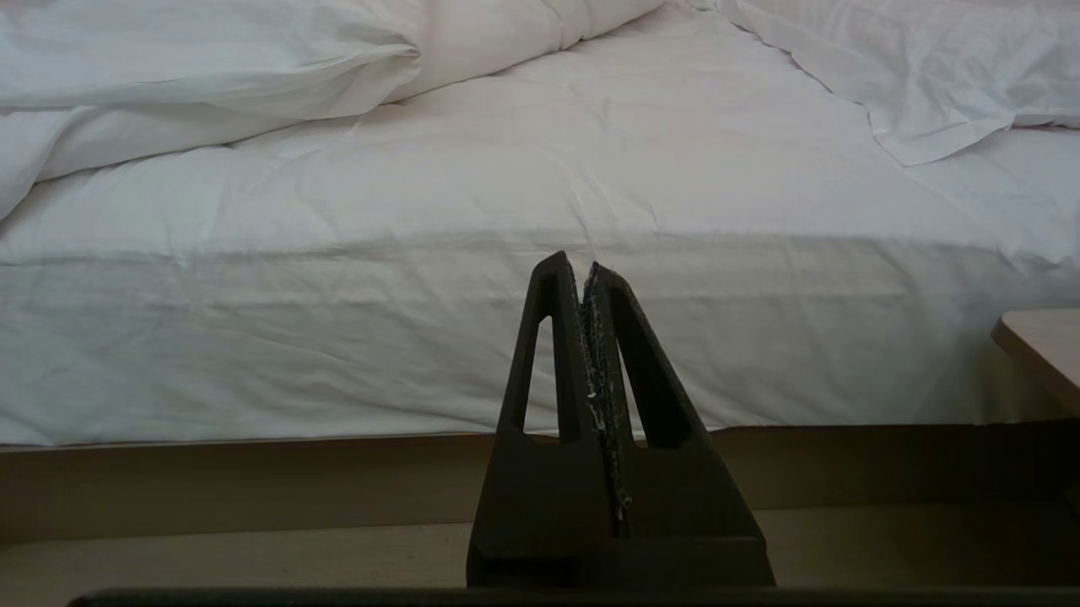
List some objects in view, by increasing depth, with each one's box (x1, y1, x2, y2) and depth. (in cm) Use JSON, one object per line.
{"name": "white bed", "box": [0, 5, 1080, 445], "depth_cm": 47.4}
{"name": "white duvet", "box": [0, 0, 662, 218], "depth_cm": 47.9}
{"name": "white pillow", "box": [716, 0, 1080, 165], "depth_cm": 52.3}

